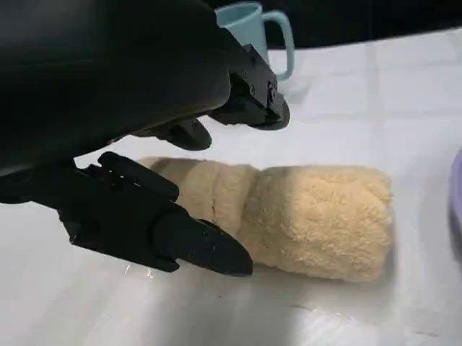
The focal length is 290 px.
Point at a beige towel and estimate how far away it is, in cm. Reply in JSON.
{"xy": [313, 221], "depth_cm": 13.9}
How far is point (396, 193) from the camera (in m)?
0.19
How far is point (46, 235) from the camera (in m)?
0.27
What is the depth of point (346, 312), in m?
0.15
